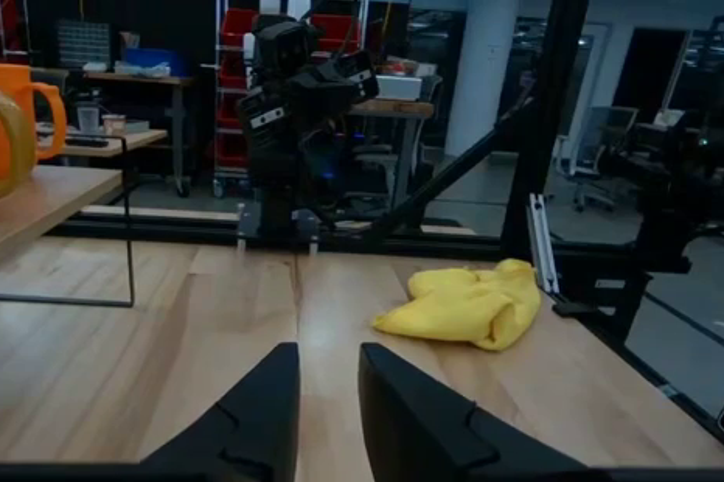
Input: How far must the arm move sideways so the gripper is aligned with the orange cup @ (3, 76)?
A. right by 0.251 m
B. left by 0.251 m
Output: B
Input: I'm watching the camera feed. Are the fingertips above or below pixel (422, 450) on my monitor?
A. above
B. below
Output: A
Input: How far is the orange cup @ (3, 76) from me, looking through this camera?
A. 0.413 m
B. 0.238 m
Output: A
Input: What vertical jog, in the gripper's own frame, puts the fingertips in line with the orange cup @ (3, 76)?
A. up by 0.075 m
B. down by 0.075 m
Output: A
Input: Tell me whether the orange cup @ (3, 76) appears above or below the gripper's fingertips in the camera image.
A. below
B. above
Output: B
